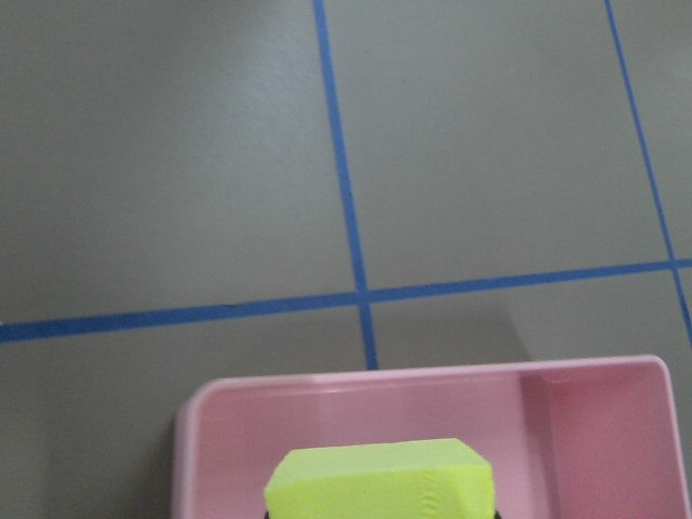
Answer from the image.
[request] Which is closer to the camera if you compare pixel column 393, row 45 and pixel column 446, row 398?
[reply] That would be pixel column 446, row 398.
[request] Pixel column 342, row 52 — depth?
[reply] Roughly 41.3cm from the viewpoint.
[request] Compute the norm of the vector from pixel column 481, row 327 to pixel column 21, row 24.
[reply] Roughly 38.9cm in a straight line.
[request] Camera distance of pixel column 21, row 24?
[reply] I'd say 31.0cm.
